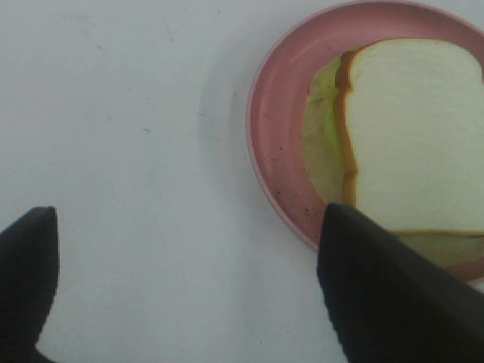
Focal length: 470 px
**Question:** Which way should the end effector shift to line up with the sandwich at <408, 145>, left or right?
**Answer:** right

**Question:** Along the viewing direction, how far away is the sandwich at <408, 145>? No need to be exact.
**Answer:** 30 cm

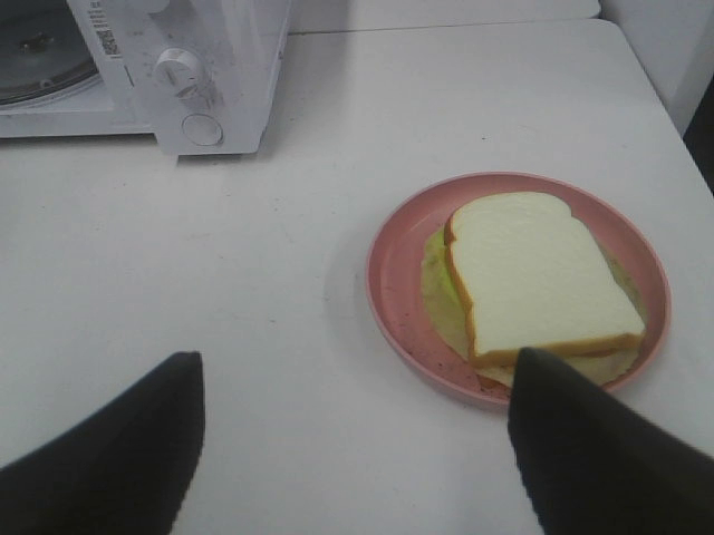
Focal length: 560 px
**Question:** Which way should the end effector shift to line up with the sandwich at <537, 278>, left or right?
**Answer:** right

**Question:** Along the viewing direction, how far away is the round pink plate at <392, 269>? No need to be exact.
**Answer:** 44 cm

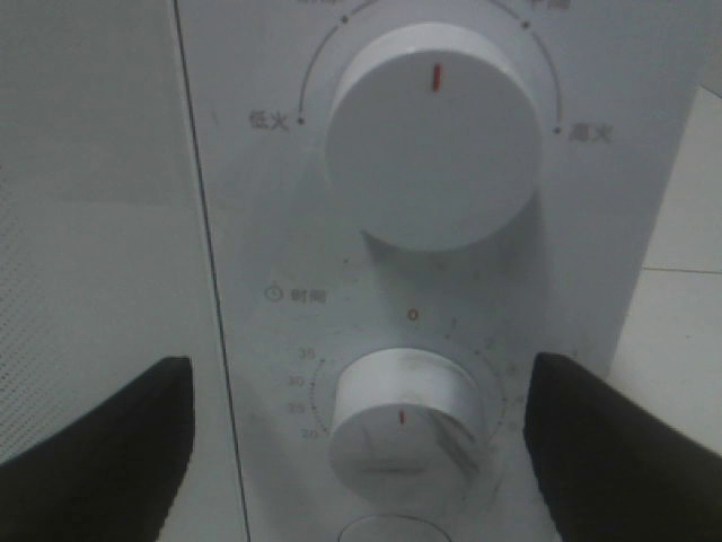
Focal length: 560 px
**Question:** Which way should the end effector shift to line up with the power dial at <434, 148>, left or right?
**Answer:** right

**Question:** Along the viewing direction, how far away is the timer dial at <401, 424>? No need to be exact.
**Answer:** 12 cm

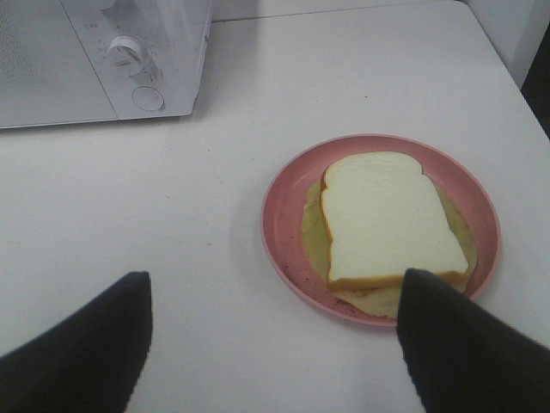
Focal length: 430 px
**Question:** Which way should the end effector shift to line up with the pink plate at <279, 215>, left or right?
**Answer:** right

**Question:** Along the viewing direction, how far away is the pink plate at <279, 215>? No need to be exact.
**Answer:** 43 cm

